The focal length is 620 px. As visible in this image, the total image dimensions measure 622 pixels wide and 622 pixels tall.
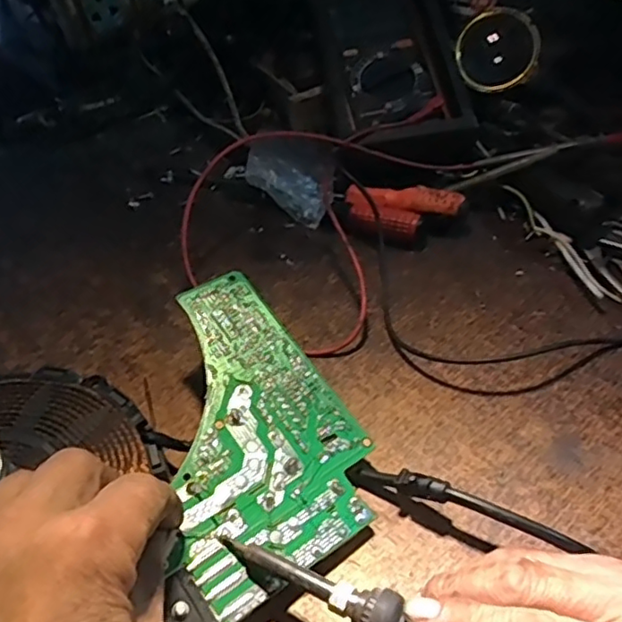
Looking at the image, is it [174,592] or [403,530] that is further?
[403,530]

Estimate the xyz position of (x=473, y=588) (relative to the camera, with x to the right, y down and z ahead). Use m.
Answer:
(0.064, 0.109, 0.240)

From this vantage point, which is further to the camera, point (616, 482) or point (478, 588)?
point (616, 482)

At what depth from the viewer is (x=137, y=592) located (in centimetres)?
23.0

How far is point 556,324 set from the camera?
413 millimetres

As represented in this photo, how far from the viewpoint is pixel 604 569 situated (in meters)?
0.246

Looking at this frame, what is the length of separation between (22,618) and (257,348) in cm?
18.8

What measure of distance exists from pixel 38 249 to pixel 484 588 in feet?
1.341

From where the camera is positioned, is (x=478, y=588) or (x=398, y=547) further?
(x=398, y=547)

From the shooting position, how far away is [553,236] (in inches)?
18.11

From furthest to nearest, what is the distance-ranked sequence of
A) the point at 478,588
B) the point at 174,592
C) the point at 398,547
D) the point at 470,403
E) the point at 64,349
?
the point at 64,349, the point at 470,403, the point at 398,547, the point at 174,592, the point at 478,588

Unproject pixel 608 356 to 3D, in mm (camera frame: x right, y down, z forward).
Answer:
(188, 29, 390)

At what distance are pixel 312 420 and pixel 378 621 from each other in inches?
4.42

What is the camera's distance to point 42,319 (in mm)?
430

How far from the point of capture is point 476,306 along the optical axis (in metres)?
0.426

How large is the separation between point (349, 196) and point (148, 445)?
25.8cm

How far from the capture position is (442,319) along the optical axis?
0.418 metres

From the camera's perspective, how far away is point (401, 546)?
305 mm

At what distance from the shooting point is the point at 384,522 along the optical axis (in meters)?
0.313

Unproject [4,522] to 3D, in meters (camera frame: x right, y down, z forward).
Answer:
(-0.099, 0.068, 0.200)

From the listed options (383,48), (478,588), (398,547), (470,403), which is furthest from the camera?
(383,48)

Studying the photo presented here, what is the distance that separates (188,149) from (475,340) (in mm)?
337

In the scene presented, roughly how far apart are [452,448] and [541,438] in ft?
0.170
